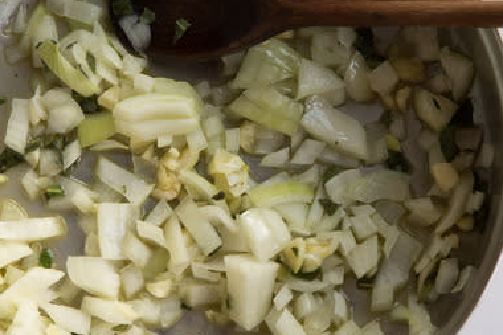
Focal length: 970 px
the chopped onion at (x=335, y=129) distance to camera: 0.41 m
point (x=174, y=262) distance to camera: 0.39 m
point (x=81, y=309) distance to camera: 0.40 m
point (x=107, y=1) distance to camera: 0.41 m
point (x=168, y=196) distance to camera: 0.40 m
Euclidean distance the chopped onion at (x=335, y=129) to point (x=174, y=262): 0.09 m
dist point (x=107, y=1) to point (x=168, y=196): 0.09 m
